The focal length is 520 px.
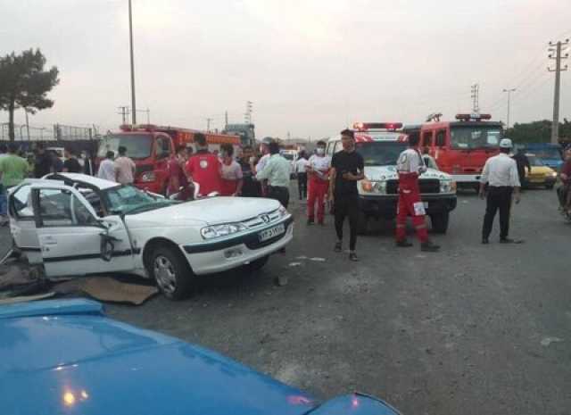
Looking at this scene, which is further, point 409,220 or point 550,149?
point 550,149

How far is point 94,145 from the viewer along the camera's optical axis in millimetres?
21312

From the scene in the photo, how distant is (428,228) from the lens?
10.4 meters

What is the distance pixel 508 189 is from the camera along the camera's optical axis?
8516 millimetres

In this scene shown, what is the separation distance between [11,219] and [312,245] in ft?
14.6

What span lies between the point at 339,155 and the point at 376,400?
5998 millimetres

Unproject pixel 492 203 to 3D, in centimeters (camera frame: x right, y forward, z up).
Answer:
(347, 862, 6)

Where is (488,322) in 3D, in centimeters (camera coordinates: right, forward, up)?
(188, 477, -106)

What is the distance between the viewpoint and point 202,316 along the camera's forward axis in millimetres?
5242

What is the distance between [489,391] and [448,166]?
14223mm

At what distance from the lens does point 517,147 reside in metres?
19.1

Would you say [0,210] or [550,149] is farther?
[550,149]

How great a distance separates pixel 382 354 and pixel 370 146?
7.01 metres

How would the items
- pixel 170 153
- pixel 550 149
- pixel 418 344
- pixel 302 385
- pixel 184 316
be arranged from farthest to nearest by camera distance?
pixel 550 149 → pixel 170 153 → pixel 184 316 → pixel 418 344 → pixel 302 385

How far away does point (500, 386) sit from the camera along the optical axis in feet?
11.6

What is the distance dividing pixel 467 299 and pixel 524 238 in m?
4.26

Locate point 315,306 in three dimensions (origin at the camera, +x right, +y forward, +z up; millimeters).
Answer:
(310, 5355, -1029)

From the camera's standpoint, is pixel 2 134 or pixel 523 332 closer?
pixel 523 332

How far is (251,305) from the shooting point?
5.52 m

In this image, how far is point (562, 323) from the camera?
4691 millimetres

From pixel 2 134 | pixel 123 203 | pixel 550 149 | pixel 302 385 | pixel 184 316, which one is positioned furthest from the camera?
pixel 2 134

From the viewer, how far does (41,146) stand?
15.7 m

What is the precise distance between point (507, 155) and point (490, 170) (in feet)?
1.46
